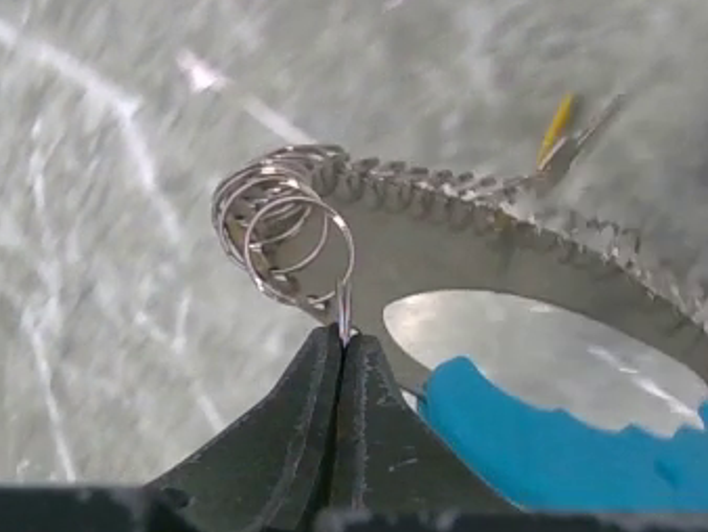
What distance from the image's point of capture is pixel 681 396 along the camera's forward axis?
1.046ft

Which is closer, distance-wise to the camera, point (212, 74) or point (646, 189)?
point (646, 189)

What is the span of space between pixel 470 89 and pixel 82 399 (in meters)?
0.226

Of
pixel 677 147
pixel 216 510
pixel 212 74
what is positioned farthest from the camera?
pixel 212 74

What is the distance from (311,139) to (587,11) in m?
0.125

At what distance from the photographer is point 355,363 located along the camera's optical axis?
126mm

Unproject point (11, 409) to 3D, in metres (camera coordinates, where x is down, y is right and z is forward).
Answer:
(0.068, -0.163, 0.397)

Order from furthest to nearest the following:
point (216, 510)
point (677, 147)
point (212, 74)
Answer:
point (212, 74) > point (677, 147) > point (216, 510)

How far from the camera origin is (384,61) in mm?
343

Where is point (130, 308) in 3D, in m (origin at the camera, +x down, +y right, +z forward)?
(0.019, -0.101, 0.378)

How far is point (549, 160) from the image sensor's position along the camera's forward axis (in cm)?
32.9

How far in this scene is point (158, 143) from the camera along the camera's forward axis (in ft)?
1.216

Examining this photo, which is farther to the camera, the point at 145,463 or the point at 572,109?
the point at 145,463

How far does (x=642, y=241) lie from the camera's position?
1.053 feet

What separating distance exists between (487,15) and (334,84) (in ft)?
0.229

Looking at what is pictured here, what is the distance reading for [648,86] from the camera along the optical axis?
0.318m

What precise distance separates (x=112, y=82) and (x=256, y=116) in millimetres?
72

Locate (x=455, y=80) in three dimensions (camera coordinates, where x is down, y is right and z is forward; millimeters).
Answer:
(-77, 42, 336)

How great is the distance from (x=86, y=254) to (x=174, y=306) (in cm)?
5.0

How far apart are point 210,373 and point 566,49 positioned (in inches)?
8.13

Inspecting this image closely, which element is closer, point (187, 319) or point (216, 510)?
point (216, 510)

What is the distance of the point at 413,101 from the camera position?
341 millimetres

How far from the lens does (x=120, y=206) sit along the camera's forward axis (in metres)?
0.377
